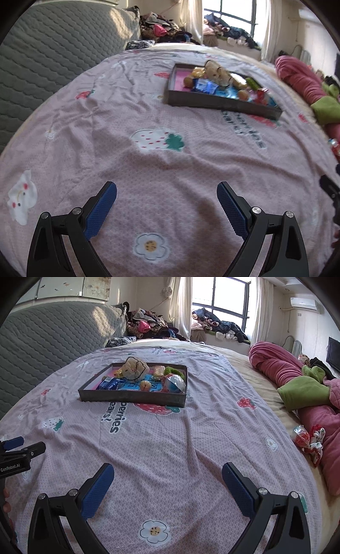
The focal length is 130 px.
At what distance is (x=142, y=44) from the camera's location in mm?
932

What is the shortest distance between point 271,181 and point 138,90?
33.1 cm

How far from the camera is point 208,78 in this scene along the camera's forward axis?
329mm

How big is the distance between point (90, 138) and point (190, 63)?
1.622 feet

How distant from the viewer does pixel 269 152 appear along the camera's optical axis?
174 mm

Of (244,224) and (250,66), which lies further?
(250,66)

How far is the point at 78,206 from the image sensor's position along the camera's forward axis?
113 millimetres

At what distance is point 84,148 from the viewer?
171mm

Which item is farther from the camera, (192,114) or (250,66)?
(250,66)

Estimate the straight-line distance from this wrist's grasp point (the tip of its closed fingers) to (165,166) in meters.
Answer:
0.028

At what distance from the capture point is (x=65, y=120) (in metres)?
0.216

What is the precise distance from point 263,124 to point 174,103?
0.678ft

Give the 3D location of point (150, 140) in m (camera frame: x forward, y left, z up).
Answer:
(0.190, 0.025, 0.009)

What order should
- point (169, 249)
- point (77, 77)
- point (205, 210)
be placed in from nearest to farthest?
point (169, 249)
point (205, 210)
point (77, 77)

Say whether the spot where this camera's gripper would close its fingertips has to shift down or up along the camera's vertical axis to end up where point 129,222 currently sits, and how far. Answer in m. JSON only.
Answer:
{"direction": "down", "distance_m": 0.042}

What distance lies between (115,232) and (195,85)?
31.0 cm

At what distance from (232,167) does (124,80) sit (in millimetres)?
374

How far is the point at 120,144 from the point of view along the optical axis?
17.8 centimetres

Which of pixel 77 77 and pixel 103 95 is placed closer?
pixel 103 95

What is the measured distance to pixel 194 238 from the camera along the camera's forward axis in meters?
0.101

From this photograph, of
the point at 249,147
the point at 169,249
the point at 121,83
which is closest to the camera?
the point at 169,249

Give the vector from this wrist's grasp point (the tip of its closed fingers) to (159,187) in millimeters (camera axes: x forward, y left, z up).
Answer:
(9, 9, -11)

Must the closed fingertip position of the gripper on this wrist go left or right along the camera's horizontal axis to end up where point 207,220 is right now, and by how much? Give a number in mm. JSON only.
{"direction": "right", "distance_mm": 40}

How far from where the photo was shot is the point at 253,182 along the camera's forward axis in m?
0.140

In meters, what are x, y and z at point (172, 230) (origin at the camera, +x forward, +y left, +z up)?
(0.108, -0.004, -0.081)

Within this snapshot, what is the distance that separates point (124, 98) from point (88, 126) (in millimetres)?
107

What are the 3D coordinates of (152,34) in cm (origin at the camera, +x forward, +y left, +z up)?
(121.4, 19.9, 141.1)
